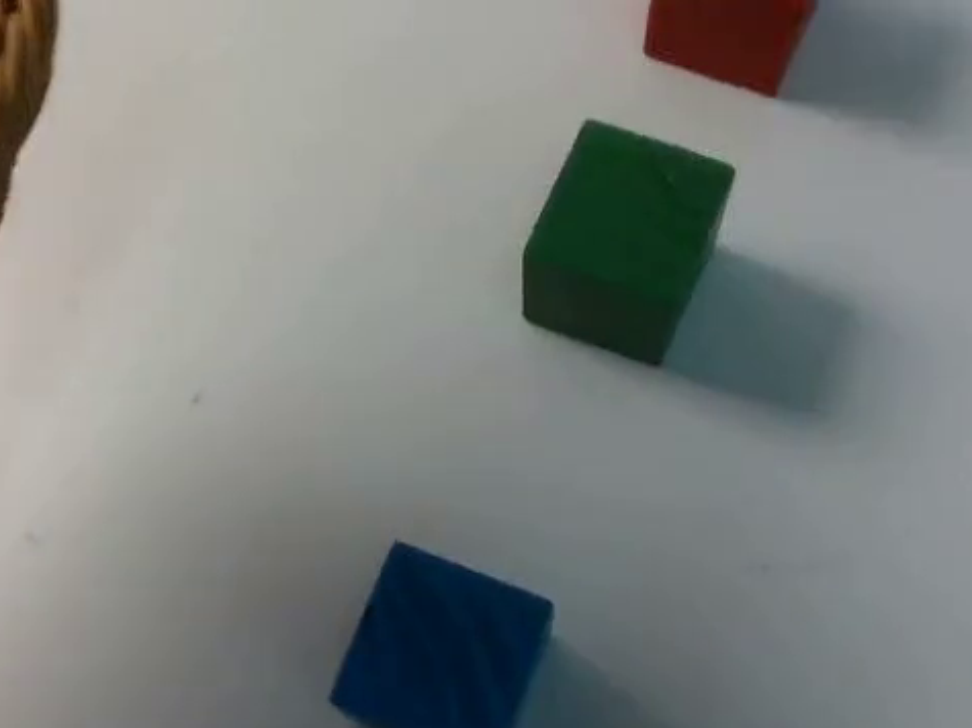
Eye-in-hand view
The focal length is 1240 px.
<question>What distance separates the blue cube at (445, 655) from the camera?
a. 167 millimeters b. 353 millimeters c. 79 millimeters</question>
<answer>b.</answer>
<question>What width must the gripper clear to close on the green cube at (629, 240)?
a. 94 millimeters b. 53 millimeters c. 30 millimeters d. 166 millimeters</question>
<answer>b.</answer>
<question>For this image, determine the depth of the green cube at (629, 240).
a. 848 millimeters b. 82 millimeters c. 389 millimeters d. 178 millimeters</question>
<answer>c.</answer>
